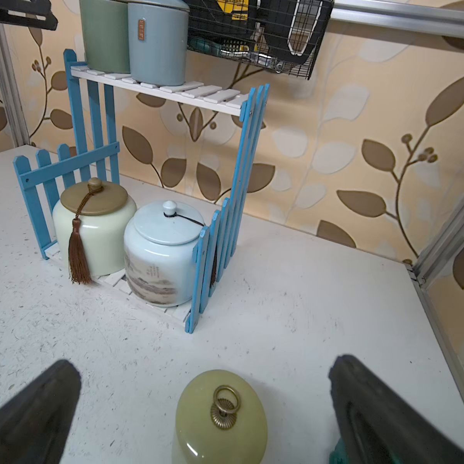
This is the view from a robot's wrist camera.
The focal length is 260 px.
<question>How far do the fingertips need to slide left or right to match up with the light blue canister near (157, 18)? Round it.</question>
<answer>Left 2 in</answer>
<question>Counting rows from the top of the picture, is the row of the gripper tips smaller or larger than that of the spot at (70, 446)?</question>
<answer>Smaller</answer>
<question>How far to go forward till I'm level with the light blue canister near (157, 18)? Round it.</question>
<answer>Approx. 13 in</answer>
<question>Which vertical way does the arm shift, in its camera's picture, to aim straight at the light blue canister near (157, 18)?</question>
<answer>Up</answer>
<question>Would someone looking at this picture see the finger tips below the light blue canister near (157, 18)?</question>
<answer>Yes</answer>
